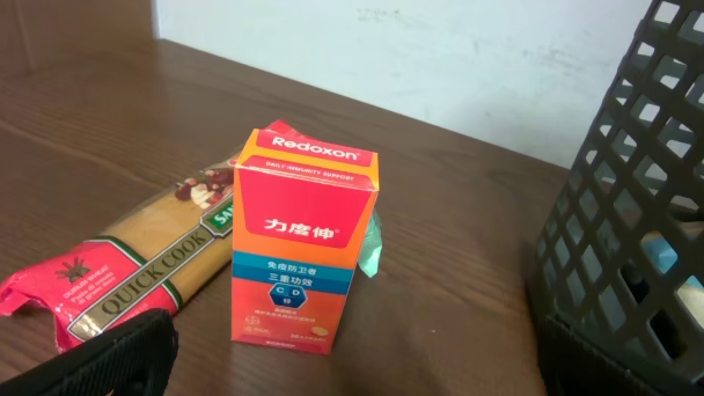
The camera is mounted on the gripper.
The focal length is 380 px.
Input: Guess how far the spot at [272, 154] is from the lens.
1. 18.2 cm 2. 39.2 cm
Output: 1
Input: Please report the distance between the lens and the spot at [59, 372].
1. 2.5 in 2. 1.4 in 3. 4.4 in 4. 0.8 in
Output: 1
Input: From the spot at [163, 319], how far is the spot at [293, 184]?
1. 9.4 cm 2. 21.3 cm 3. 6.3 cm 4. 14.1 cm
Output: 1
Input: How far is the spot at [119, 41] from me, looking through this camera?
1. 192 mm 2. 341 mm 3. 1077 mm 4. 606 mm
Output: 4
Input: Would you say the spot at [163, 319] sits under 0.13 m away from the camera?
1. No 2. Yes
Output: 2
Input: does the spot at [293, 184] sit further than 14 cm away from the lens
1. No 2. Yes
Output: 2
